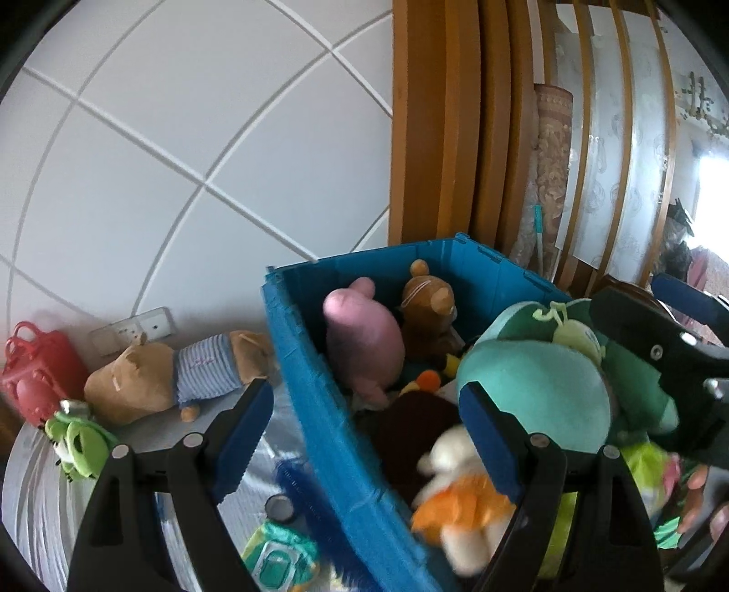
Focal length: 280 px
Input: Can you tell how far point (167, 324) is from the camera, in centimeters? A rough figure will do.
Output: 55 cm
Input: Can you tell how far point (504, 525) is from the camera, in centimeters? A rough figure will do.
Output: 10 cm
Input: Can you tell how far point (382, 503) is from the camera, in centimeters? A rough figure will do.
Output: 14 cm
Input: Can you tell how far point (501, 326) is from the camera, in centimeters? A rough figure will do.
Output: 29 cm
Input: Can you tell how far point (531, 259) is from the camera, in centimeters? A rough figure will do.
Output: 90 cm
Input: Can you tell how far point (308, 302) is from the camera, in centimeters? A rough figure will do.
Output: 46 cm
